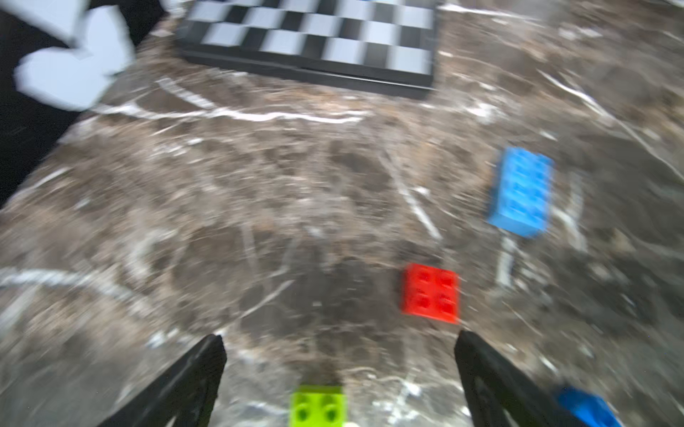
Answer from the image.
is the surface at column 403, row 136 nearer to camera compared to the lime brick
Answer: No.
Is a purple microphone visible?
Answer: No.
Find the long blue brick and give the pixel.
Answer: column 519, row 192
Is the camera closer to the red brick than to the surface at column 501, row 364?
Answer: No.
